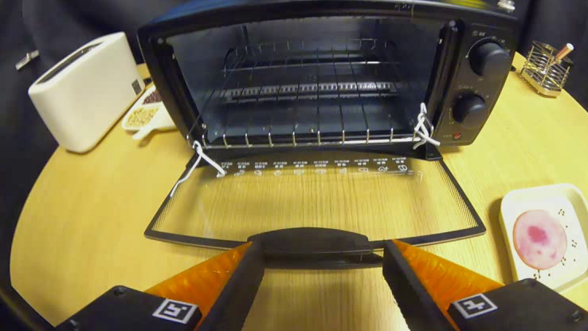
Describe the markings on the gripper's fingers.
Each finger has a square black-and-white marker on it.

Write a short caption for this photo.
Gripper facing an open toaster oven

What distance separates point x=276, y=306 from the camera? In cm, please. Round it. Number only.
20

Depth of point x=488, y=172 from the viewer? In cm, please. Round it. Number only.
25

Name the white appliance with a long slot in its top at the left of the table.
A toaster

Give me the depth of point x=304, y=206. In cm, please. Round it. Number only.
27

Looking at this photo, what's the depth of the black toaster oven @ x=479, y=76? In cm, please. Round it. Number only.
19

